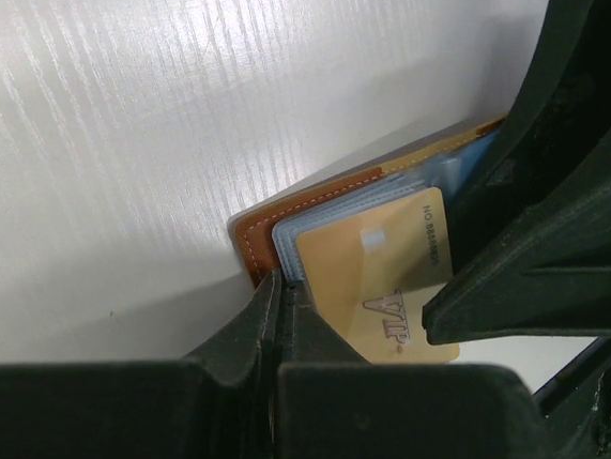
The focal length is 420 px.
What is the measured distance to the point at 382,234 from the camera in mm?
149

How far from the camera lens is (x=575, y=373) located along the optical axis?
0.313m

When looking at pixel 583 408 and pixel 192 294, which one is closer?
pixel 192 294

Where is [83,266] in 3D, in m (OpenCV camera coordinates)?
(-0.064, 0.011, 0.120)

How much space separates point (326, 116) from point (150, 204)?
68mm

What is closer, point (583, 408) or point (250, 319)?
point (250, 319)

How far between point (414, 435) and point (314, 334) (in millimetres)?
63

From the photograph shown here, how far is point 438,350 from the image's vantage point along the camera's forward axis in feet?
0.555

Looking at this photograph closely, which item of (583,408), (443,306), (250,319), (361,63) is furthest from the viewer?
(583,408)

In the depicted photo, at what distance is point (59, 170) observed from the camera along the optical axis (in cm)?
11.3

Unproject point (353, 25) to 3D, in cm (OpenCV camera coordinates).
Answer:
(1.7, -7.2, 14.9)

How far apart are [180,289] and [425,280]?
0.089 m

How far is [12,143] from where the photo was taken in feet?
0.348

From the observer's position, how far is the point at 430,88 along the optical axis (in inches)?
6.79

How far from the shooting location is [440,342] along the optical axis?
0.449 feet

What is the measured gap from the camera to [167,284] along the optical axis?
0.438 ft

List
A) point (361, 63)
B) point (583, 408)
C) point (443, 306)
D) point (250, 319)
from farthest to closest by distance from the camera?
1. point (583, 408)
2. point (361, 63)
3. point (443, 306)
4. point (250, 319)

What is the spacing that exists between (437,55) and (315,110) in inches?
2.46

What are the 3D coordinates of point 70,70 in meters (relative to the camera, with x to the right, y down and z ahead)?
(-0.062, -0.042, 0.109)

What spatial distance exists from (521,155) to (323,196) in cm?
7.1

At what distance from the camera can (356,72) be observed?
0.153 m

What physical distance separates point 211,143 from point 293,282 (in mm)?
53
